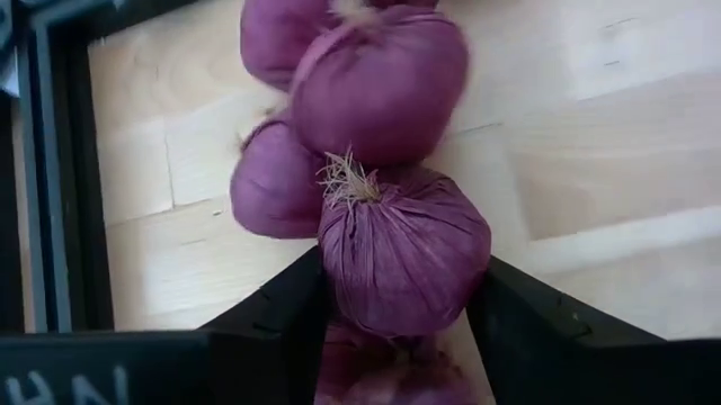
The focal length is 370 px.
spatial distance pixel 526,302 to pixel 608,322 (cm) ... 1.4
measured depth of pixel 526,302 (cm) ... 7.2
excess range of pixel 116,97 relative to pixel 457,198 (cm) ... 9.0
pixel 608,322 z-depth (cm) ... 6.3
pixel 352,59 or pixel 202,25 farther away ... pixel 202,25
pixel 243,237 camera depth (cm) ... 16.3
